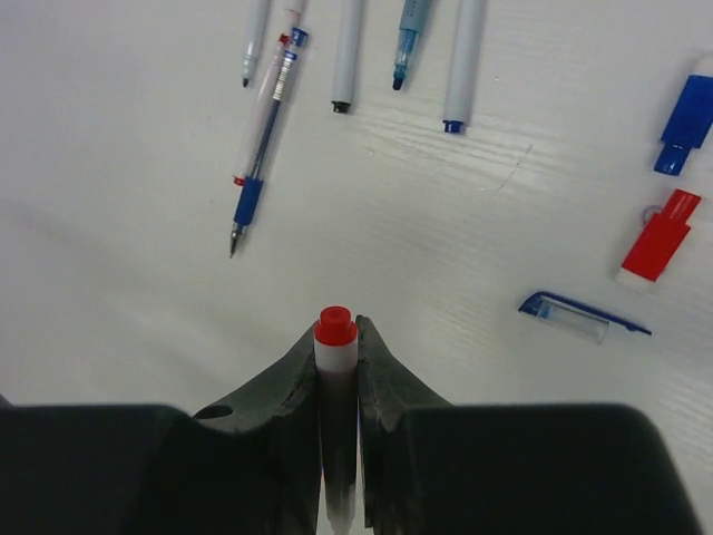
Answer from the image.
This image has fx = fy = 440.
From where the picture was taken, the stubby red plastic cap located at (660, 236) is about 15.7 cm away.
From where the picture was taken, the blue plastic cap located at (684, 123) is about 14.9 cm away.
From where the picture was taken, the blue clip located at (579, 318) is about 18.3 cm away.
